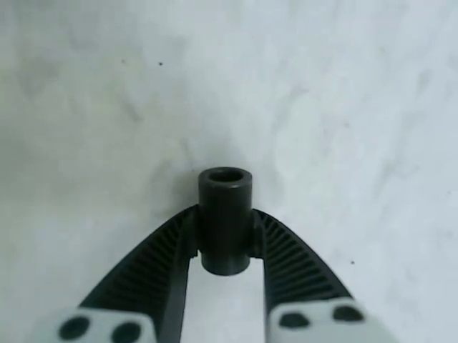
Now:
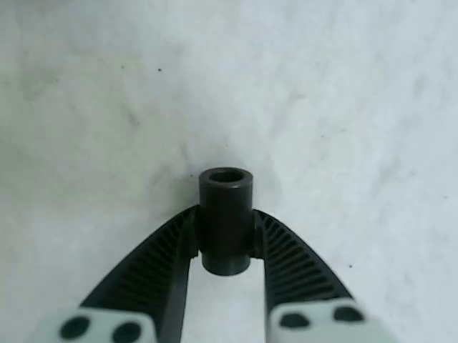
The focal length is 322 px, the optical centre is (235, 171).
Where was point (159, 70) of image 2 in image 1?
[160, 64]
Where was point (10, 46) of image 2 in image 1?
[9, 41]
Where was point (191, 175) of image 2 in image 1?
[191, 172]
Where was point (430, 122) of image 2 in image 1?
[431, 120]
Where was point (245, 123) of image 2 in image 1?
[247, 120]
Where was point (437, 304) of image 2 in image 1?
[436, 302]
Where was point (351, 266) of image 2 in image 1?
[352, 262]
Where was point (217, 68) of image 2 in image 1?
[218, 64]
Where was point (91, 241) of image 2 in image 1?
[90, 238]
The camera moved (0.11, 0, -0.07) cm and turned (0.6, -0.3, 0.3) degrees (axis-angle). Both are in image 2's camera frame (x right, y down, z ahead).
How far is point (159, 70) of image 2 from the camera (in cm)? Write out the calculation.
Same point in image 1: (160, 64)
Lens distortion: small
Corrected for the turn = (160, 64) rotated by (-0.6, 0.3, -0.3) degrees = (161, 68)
Disparity in x = 161 - 159 = 2 px, too small to triangulate
Depth ~ 13.0 cm
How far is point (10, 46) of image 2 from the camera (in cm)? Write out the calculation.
Same point in image 1: (9, 41)
Lens distortion: small
Corrected for the turn = (9, 41) rotated by (-0.6, 0.3, -0.3) degrees = (12, 47)
Disparity in x = 12 - 10 = 2 px, too small to triangulate
Depth ~ 12.3 cm
